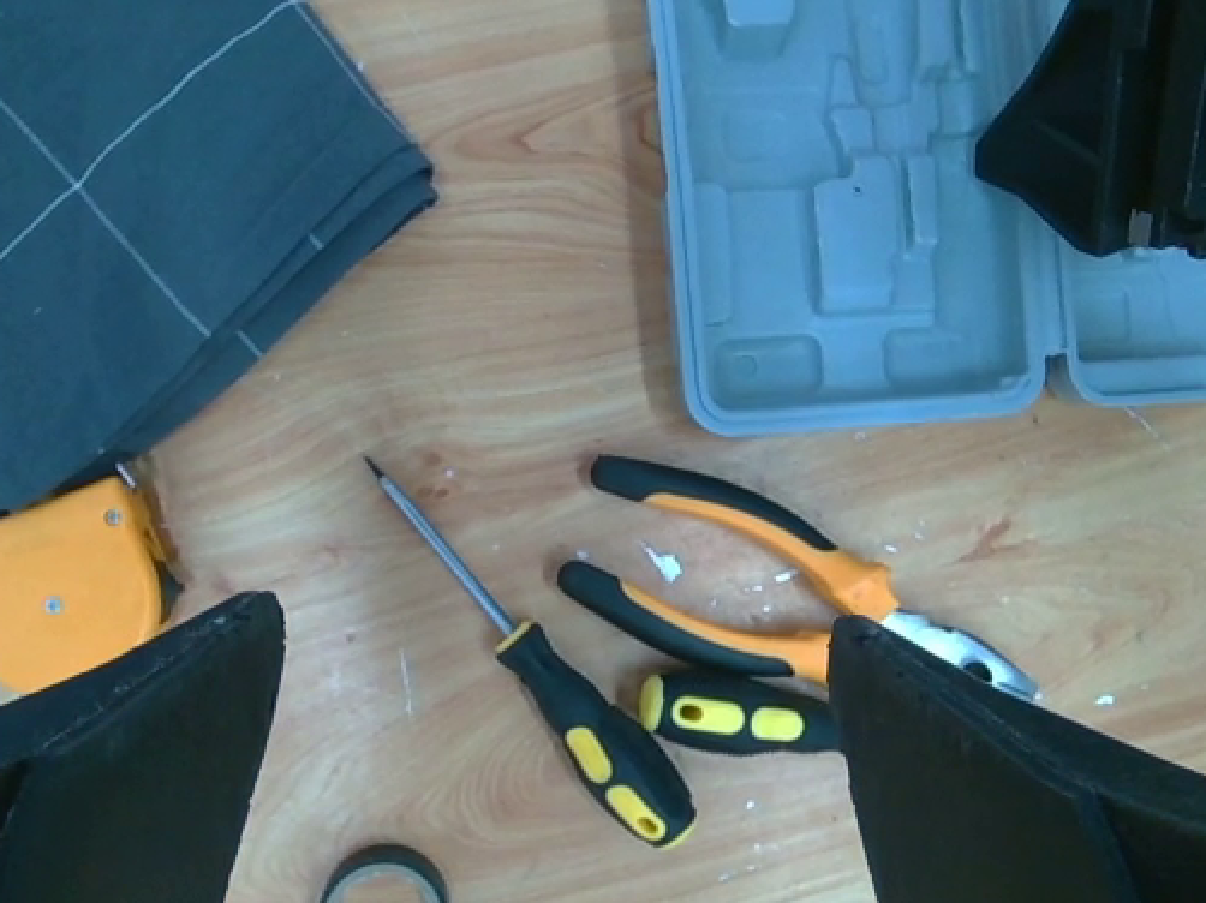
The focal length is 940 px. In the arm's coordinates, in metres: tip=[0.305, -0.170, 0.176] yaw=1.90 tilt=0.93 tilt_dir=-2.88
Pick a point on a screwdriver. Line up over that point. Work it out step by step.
Screwdriver: pixel (633, 781)
Spot straight below the gripper: (511, 591)
Error right in the image ≈ 0.038 m
Error up in the image ≈ -0.057 m
Image right, in the arm's axes = (cos(yaw), sin(yaw)) = (cos(1.90), sin(1.90)) = (-0.323, 0.946)
Image up, in the arm's axes = (-sin(yaw), cos(yaw)) = (-0.946, -0.323)
Move = error right · image right + error up · image up = 0.038 · (-0.323, 0.946) + (-0.057) · (-0.946, -0.323) = (0.042, 0.054) m
New position = tip + move = (0.305, -0.170) + (0.042, 0.054) = (0.347, -0.116) m
Distance to move = √(0.042² + 0.054²) = 0.068 m
Lined up already (within 0.02 m)? 0.068 ≥ 0.02, so no
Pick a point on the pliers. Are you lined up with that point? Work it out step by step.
Pliers: pixel (858, 584)
Spot straight below the gripper: (511, 591)
Error right in the image ≈ 0.110 m
Error up in the image ≈ 0.005 m
Image right, in the arm's axes = (cos(yaw), sin(yaw)) = (cos(1.90), sin(1.90)) = (-0.323, 0.946)
Image up, in the arm's axes = (-sin(yaw), cos(yaw)) = (-0.946, -0.323)
Move = error right · image right + error up · image up = 0.110 · (-0.323, 0.946) + 0.005 · (-0.946, -0.323) = (-0.040, 0.102) m
New position = tip + move = (0.305, -0.170) + (-0.040, 0.102) = (0.265, -0.068) m
Distance to move = √((-0.040)² + 0.102²) = 0.110 m
Lined up (within 0.02 m)? 0.110 ≥ 0.02, so no
